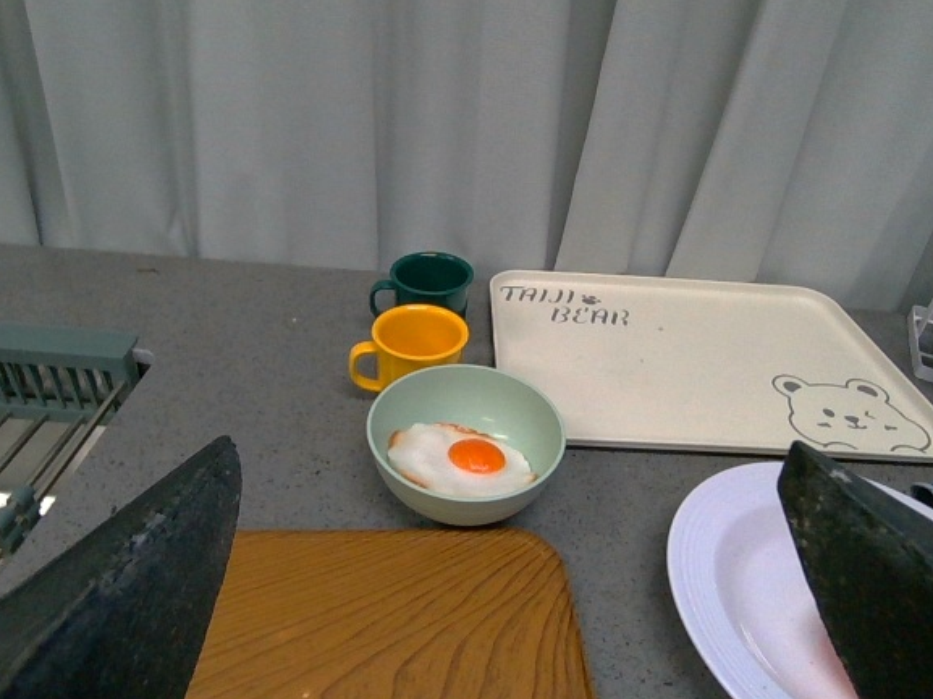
Please state the horizontal and vertical adjustment that aligns the gripper's axis with the plate located at (743, 596).
17.2 centimeters right; 26.2 centimeters down.
How far does the hand need to go straight ahead to be even with the plate located at (743, 596)?
18.2 centimeters.
